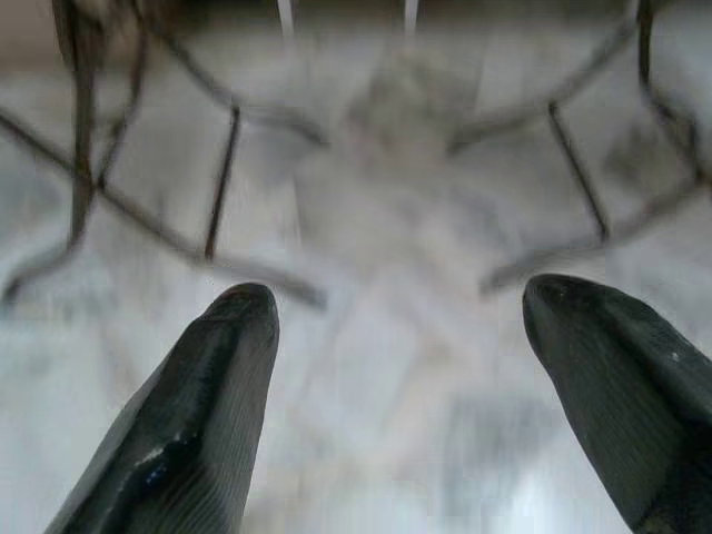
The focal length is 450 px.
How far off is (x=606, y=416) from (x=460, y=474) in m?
0.745

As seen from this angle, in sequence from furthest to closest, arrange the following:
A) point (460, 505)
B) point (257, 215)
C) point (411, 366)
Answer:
point (257, 215) → point (411, 366) → point (460, 505)

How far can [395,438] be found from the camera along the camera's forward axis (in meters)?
0.769

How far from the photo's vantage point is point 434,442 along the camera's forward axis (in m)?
0.764

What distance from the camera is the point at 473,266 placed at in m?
0.948

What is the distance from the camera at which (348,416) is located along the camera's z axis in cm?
79.2

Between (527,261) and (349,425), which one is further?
(527,261)

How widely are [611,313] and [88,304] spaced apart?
1.033m

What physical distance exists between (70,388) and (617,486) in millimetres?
983

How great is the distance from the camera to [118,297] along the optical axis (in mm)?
925

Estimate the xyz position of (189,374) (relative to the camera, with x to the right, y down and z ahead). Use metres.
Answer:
(-0.023, 0.016, 0.064)

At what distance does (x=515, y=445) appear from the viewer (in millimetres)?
756

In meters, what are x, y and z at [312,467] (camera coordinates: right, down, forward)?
(-0.070, 0.341, 0.743)

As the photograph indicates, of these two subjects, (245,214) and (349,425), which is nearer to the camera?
(349,425)

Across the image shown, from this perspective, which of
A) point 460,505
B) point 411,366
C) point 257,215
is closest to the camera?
point 460,505

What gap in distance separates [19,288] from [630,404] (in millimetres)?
1144

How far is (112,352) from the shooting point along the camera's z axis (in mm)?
869

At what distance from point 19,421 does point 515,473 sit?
883 mm

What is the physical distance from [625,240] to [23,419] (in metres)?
1.248

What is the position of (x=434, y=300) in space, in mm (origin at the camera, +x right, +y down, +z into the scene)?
(161, 80, 909)

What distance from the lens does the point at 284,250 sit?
0.977m

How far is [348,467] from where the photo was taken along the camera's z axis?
742 millimetres
